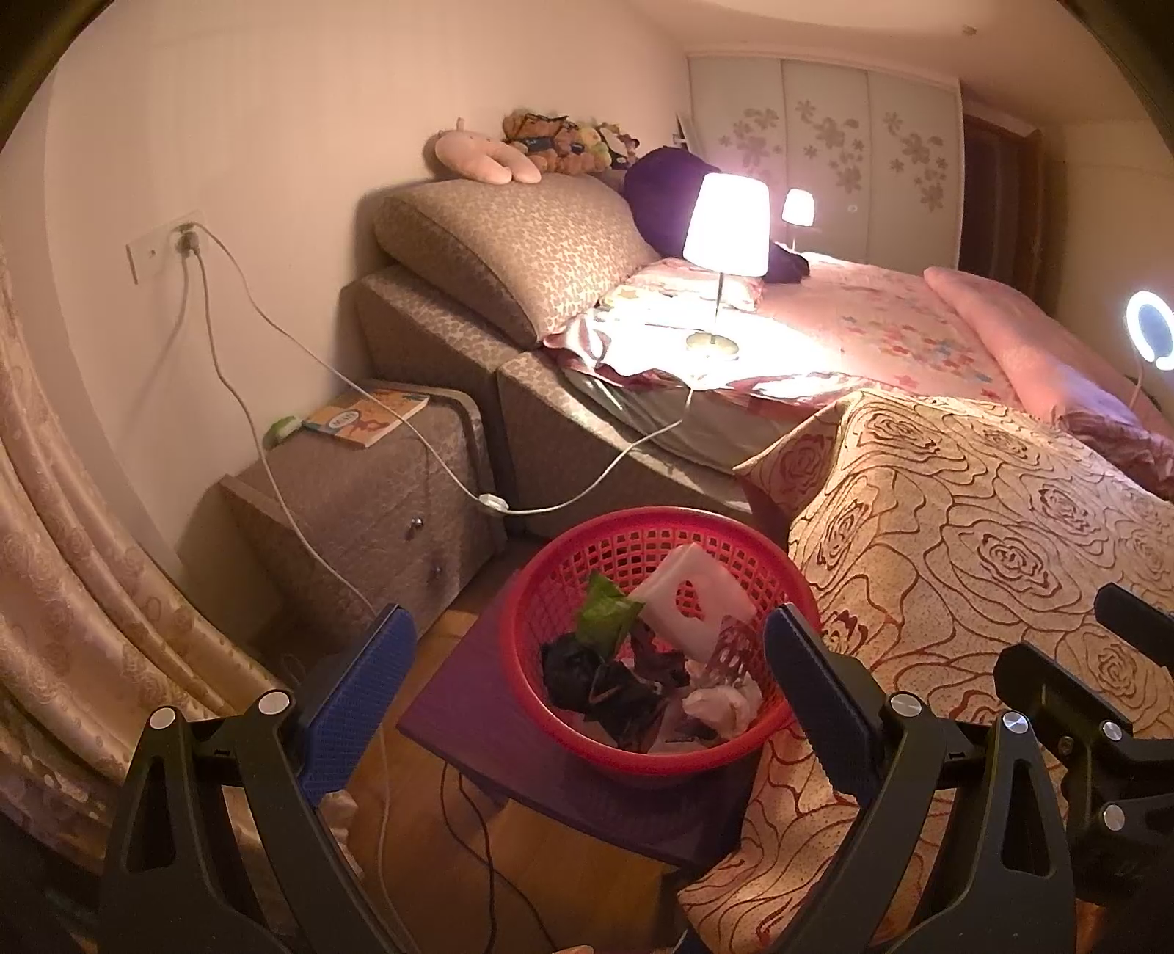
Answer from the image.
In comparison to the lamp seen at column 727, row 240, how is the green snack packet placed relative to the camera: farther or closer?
Closer
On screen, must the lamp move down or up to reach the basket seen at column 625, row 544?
Down
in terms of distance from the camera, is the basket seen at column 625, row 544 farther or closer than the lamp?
Closer
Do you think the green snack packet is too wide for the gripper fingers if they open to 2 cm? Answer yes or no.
Yes
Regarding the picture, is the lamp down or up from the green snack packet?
Up
